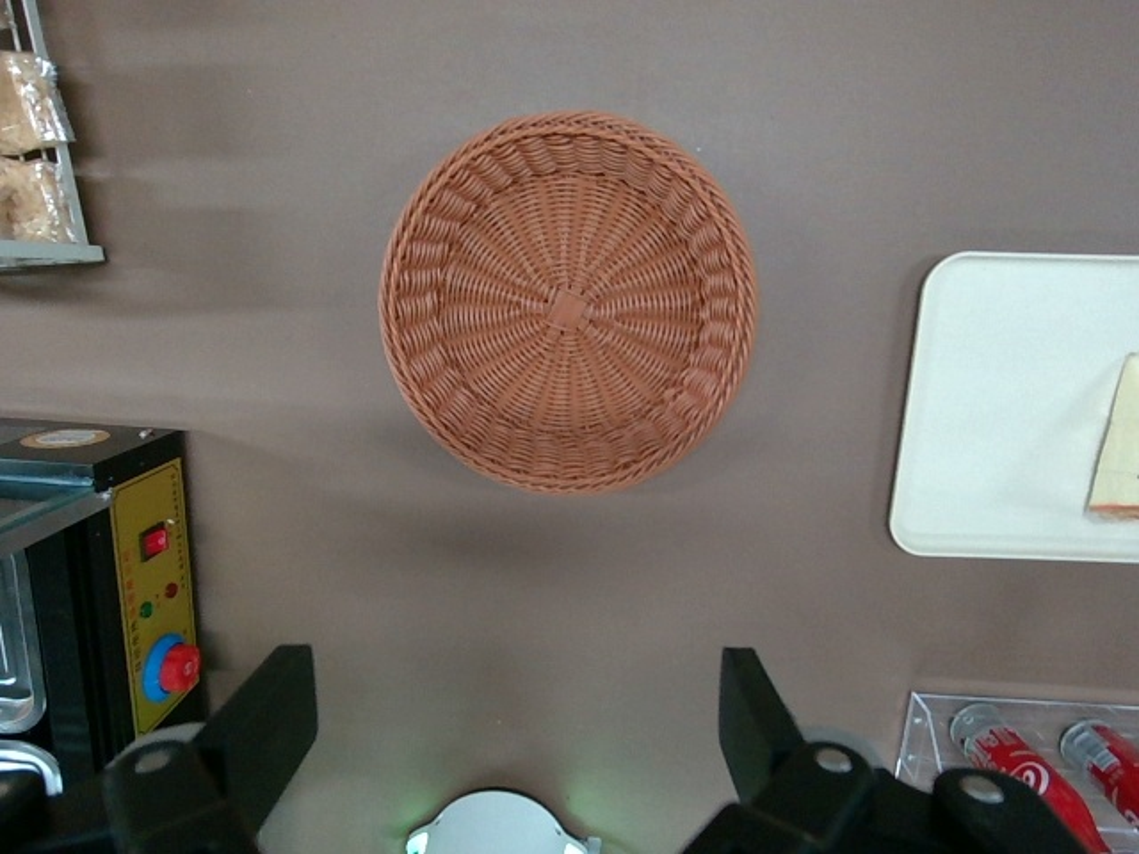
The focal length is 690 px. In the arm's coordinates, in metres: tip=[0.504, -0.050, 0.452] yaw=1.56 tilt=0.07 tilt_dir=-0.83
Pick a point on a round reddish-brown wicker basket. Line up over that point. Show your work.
Round reddish-brown wicker basket: pixel (566, 289)
Spot straight below the gripper: (582, 389)
Gap right in the picture ≈ -0.013 m
Gap up in the picture ≈ 0.085 m
Picture right, in the arm's axes = (cos(yaw), sin(yaw)) = (cos(1.56), sin(1.56)) = (0.011, 1.000)
Picture up, in the arm's axes = (-sin(yaw), cos(yaw)) = (-1.000, 0.011)
Move = gap right × picture right + gap up × picture up = -0.013 × (0.011, 1.000) + 0.085 × (-1.000, 0.011) = (-0.085, -0.012) m
New position = tip + move = (0.504, -0.050) + (-0.085, -0.012) = (0.419, -0.062) m
Length of the move = √((-0.085)² + (-0.012)²) = 0.086 m
Lined up before the move (within 0.02 m)? 0.086 ≥ 0.02, so no
